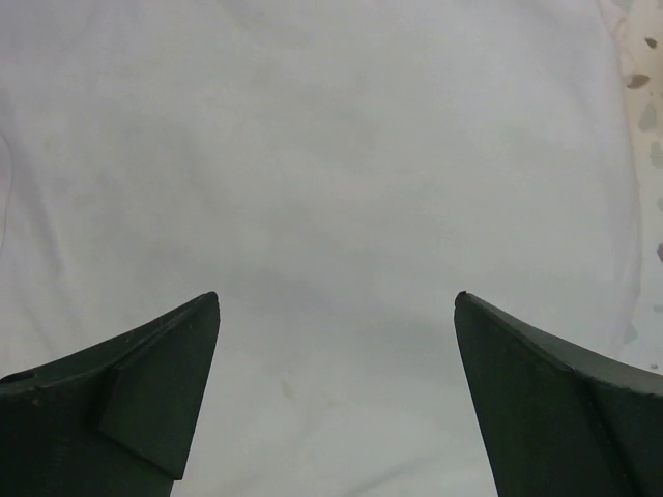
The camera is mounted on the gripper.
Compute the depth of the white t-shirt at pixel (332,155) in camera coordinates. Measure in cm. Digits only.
30.4
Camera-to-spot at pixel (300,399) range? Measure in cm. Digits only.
32.4
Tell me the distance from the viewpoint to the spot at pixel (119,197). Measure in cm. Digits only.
32.8
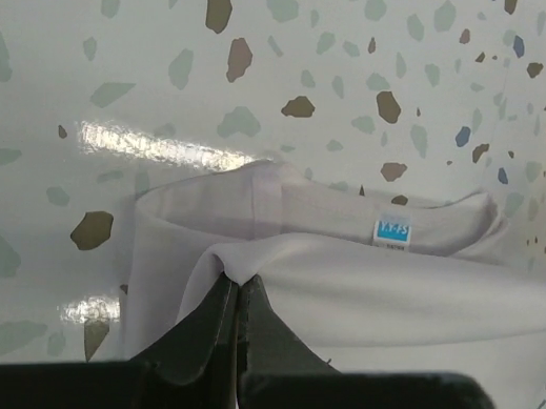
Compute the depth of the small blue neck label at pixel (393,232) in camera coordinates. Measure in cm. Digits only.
25.6
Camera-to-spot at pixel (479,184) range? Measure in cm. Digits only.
29.3
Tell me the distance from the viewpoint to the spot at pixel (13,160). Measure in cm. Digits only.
15.4
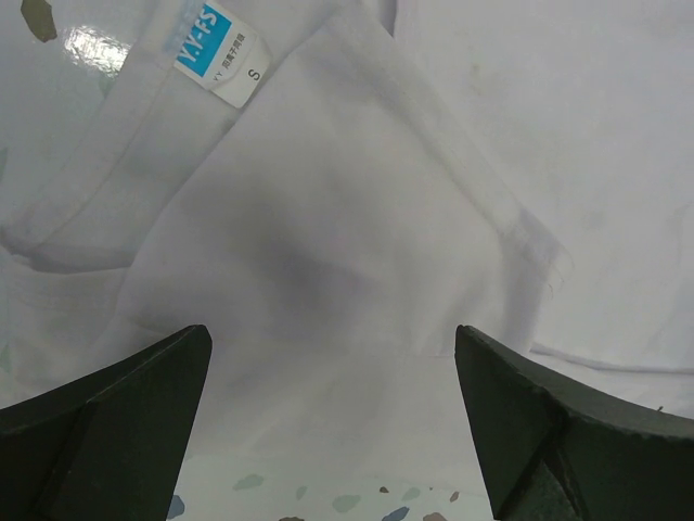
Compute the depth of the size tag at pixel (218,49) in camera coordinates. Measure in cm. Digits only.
14.6
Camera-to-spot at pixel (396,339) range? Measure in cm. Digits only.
20.2
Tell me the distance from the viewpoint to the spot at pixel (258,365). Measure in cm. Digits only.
18.4
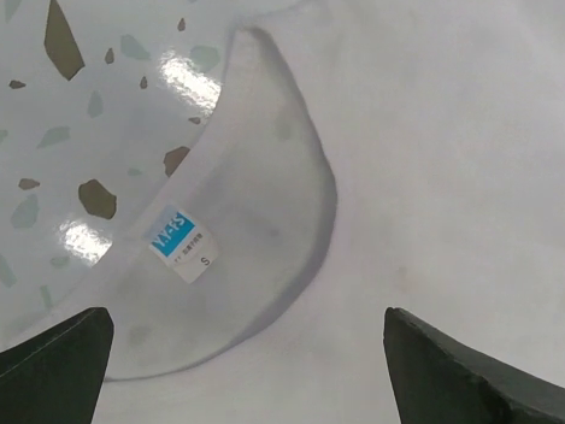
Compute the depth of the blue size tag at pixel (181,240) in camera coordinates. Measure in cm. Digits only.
21.3
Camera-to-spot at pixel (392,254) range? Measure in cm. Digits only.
22.3
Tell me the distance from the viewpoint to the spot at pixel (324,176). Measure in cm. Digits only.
21.6
